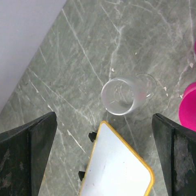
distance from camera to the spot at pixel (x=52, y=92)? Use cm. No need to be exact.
approx. 56 cm
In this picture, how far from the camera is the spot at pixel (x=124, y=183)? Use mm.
approx. 345 mm
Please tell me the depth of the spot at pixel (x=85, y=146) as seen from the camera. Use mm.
approx. 523 mm
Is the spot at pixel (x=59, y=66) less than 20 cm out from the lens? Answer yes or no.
no
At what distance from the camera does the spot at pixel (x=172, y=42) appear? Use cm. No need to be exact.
approx. 35 cm
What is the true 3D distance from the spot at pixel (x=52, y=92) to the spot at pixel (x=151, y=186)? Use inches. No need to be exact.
approx. 16 in
